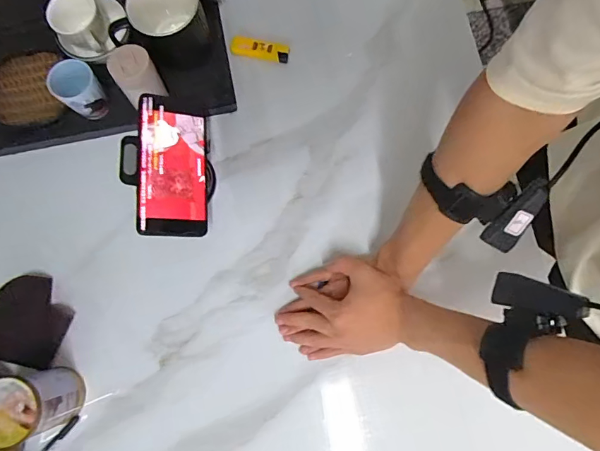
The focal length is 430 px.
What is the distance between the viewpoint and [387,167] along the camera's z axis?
576mm

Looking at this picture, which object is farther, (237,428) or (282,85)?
(282,85)

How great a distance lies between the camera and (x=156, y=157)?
0.489 m

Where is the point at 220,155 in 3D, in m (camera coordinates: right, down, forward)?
(-0.107, -0.094, 0.585)

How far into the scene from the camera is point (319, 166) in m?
0.586

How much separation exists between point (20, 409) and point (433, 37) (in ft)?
2.220

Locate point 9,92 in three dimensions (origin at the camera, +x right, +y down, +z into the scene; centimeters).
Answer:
(-39.1, -17.9, 58.2)

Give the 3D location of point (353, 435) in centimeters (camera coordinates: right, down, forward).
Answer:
(6.4, 25.2, 51.8)

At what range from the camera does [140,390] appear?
53.1cm

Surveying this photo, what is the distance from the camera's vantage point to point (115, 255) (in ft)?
1.833

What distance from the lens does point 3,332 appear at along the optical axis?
21.05 inches

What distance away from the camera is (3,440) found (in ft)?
1.417

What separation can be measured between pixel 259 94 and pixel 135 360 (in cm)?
38.6

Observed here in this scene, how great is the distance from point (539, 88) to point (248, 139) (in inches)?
15.07

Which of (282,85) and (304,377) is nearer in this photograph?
(304,377)

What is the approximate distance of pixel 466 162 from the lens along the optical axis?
0.361m

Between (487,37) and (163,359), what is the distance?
58.33 inches

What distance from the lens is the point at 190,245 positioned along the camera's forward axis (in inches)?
21.93

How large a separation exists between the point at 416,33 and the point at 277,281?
0.404 m

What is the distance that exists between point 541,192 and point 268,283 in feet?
1.052

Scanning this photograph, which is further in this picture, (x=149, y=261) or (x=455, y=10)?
(x=455, y=10)
